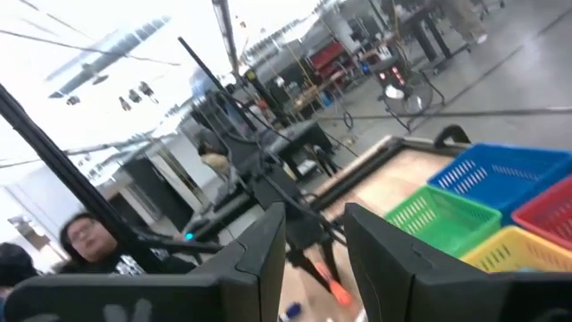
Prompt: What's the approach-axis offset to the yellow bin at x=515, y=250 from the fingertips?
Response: 15.6 cm

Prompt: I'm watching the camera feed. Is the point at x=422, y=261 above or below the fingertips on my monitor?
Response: below

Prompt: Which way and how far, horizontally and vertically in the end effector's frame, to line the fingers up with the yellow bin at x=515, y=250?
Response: 23.1 cm to the right and 13.8 cm down

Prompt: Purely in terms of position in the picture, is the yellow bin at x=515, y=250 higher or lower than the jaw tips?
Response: lower

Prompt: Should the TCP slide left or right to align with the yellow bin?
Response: right

